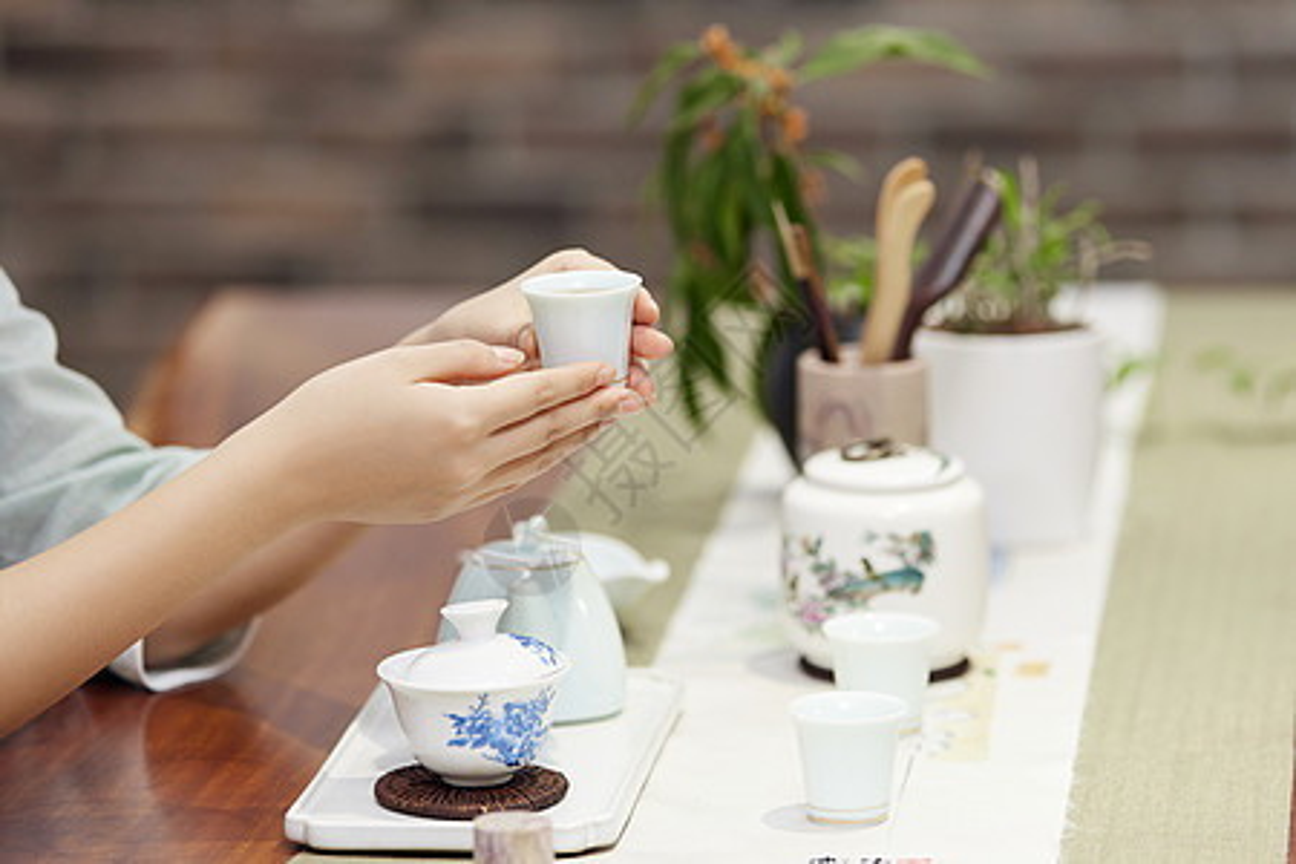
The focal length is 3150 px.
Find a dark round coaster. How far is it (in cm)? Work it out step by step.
Pixel: (468, 799)
Endpoints: (375, 796), (565, 790)
Size in pixels = √((565 − 375)² + (796 − 790)²) = 190 px
True size ≈ 9.3 cm
Depth = focal length × true size / size in pixels = 3150 × 9.3 / 190 = 154.2 cm
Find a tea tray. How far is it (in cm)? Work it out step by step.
Pixel: (568, 750)
Endpoints: (286, 816), (660, 750)
Size in pixels = √((660 − 286)² + (816 − 750)²) = 380 px
True size ≈ 19.0 cm
Depth = focal length × true size / size in pixels = 3150 × 19.0 / 380 = 157.5 cm
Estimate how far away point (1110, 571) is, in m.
1.96
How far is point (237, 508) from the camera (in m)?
1.52
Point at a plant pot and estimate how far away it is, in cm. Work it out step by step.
Pixel: (1020, 424)
Endpoints: (986, 335), (1064, 540)
Size in pixels = √((1064 − 986)² + (540 − 335)²) = 219 px
True size ≈ 14.0 cm
Depth = focal length × true size / size in pixels = 3150 × 14.0 / 219 = 201.4 cm
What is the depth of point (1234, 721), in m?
1.68
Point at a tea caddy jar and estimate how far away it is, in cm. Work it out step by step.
Pixel: (885, 545)
Endpoints: (784, 528), (989, 563)
Size in pixels = √((989 − 784)² + (563 − 528)²) = 208 px
True size ≈ 11.5 cm
Depth = focal length × true size / size in pixels = 3150 × 11.5 / 208 = 174.2 cm
